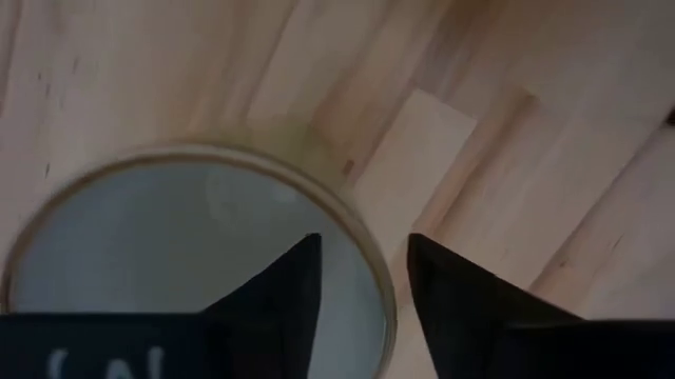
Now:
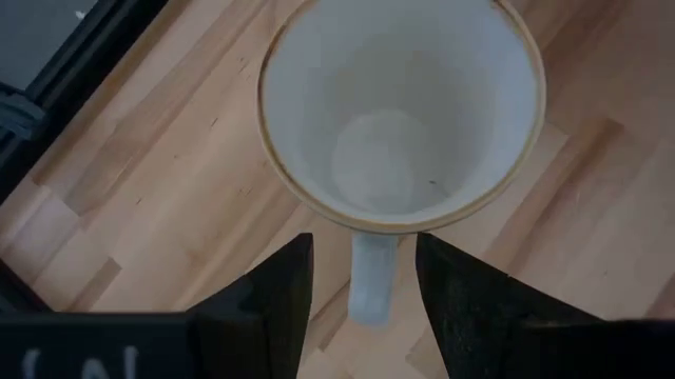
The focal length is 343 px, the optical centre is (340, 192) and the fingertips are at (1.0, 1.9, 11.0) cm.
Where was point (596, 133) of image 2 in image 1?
[509, 111]
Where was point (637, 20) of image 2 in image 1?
out of view
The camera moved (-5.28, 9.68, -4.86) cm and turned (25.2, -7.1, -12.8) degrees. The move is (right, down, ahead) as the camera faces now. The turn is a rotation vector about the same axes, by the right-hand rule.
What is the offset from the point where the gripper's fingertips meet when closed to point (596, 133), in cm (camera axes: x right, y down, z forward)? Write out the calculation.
In image 1: (509, 111)
Lens distortion: small
With the camera's turn undone = (509, 111) rotated by (-25.2, 7.1, 12.8) degrees = (567, 312)
Disparity in y = 312 − 133 = 179 px
Pixels from centre = 312 − 192 = 120 px
Depth = (focal length × move down − pixels from centre × move ahead) ÷ disparity = (343 × 9.68 − 120 × (-4.86)) ÷ 179 = (3320.24 − (-583.2)) ÷ 179 = 3903.44 ÷ 179 = 21.8 cm
Right of the camera ≈ 16.5 cm
Down from the camera ≈ -3.9 cm
Offset = (right, down, depth) − fingertips = (16.5, -3.9, 21.8) − (1.0, 1.9, 11.0) = (15.5, -5.8, 10.8) cm
Would closing now pinch that exact spot? no
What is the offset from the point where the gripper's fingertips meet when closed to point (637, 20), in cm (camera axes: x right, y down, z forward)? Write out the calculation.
In image 1: out of view, so can't triangulate
Depth ≈ 22.4 cm
Right of the camera ≈ 19.7 cm
Down from the camera ≈ -11.4 cm
Offset = (right, down, depth) − fingertips = (19.7, -11.4, 22.4) − (1.0, 1.9, 11.0) = (18.7, -13.3, 11.4) cm
Would closing now pinch that exact spot? no
